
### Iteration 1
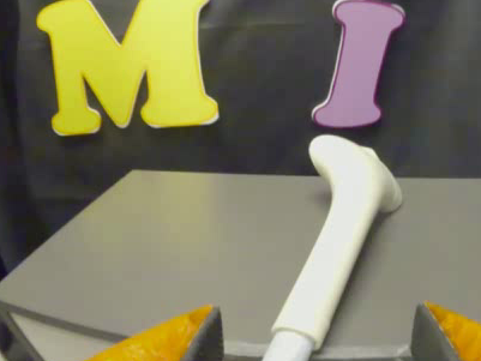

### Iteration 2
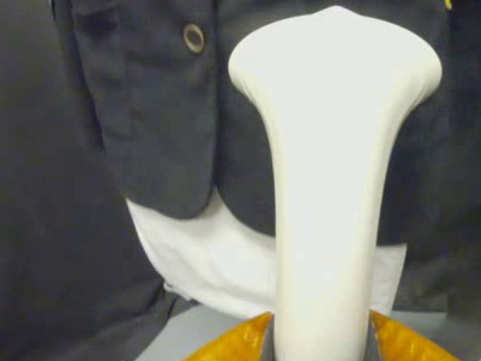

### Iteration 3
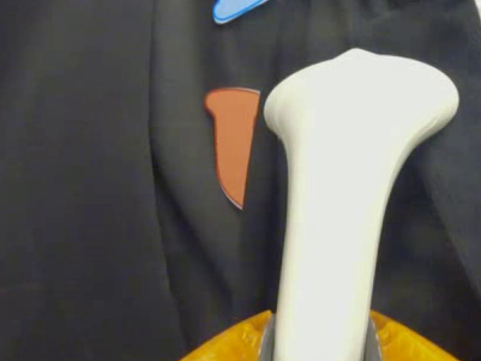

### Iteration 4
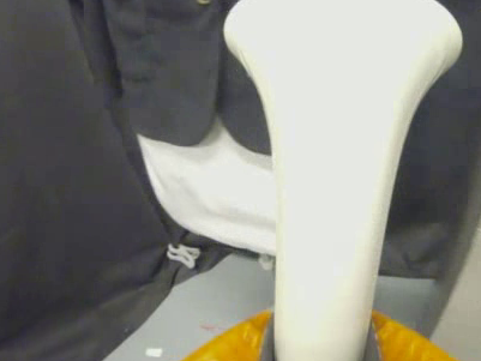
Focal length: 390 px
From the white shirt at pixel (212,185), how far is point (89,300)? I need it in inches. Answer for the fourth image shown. Approximately 42.1 inches
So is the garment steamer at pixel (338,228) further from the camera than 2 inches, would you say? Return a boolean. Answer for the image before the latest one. True
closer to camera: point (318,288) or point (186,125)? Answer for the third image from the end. Point (318,288)
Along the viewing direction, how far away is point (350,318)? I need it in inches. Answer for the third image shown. Approximately 4.4 inches
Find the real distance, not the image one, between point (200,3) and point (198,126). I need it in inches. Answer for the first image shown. Approximately 10.5 inches
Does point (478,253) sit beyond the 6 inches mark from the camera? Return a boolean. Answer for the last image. True
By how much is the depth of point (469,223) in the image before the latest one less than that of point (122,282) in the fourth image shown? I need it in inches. 47.7 inches
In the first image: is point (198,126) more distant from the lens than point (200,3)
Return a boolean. True
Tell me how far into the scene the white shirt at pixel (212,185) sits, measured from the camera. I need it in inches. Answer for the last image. Approximately 19.0 inches
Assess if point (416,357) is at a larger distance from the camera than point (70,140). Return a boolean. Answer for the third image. False
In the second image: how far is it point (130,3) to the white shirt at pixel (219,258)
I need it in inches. Approximately 11.5 inches
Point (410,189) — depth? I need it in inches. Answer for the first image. Approximately 15.8 inches
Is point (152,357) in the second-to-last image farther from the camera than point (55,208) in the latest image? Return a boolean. False
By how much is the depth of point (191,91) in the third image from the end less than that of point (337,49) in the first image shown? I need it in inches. 14.6 inches
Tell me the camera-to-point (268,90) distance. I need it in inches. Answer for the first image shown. Approximately 27.9 inches
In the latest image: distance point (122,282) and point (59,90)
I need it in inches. Approximately 32.1 inches
